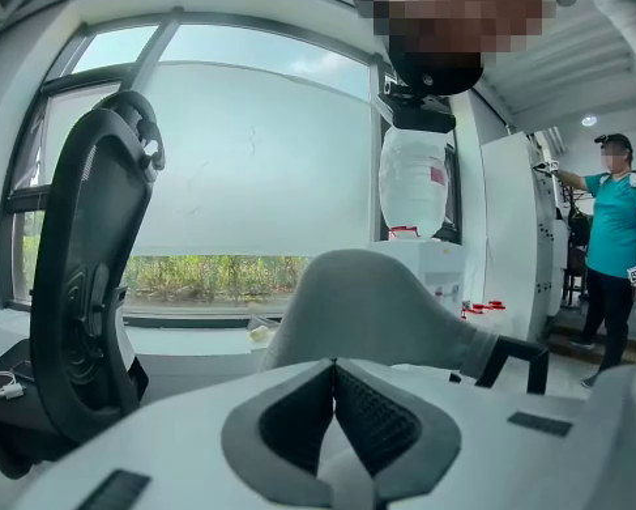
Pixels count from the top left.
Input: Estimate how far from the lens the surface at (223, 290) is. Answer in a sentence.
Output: Its depth is about 1083 millimeters.
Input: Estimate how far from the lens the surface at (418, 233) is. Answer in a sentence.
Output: Its depth is about 654 millimeters.
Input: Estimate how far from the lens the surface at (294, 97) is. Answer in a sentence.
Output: Its depth is about 1095 millimeters.
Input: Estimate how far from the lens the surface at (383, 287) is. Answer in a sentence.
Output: Its depth is about 400 millimeters.
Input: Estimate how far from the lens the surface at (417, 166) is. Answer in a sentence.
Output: Its depth is about 618 millimeters.
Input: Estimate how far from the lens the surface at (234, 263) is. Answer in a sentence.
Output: Its depth is about 1094 millimeters.
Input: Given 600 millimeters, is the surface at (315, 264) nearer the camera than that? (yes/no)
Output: Yes
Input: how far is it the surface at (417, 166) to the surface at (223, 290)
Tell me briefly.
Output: Looks like 1140 millimeters.
